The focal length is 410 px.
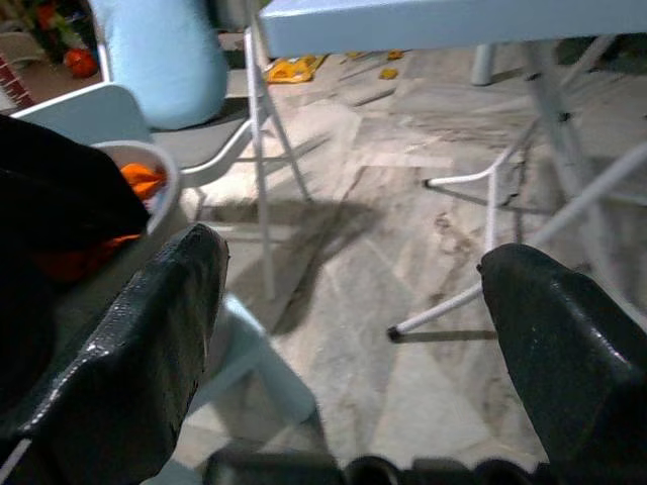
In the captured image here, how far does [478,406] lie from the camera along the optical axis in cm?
80.7

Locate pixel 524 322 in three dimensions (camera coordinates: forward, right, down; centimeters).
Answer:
(8.4, 4.1, 1.7)

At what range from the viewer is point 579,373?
6.7cm

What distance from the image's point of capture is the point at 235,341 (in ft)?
2.171

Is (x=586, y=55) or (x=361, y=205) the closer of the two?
(x=586, y=55)

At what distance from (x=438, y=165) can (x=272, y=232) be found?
1.902 ft

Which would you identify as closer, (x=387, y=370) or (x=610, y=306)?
(x=610, y=306)

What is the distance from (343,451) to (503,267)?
0.817 m

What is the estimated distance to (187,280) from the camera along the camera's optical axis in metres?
0.075

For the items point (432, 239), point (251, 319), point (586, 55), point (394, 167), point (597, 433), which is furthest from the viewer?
point (394, 167)

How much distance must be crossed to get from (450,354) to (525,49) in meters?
0.607

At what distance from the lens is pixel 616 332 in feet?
0.210

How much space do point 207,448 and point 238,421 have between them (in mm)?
76

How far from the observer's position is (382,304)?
100.8 cm

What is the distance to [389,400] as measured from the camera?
2.786 feet

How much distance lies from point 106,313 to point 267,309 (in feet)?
3.343

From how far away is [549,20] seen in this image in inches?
12.71

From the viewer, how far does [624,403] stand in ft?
0.197

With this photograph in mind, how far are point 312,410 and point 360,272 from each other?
1.235 ft

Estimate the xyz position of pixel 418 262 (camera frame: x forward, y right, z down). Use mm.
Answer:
(1078, 247, 57)

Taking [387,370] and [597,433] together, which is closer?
[597,433]

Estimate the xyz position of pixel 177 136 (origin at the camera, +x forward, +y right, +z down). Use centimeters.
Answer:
(93.9, -33.7, -23.8)

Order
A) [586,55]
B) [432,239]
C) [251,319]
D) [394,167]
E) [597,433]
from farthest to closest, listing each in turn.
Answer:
[394,167], [432,239], [586,55], [251,319], [597,433]
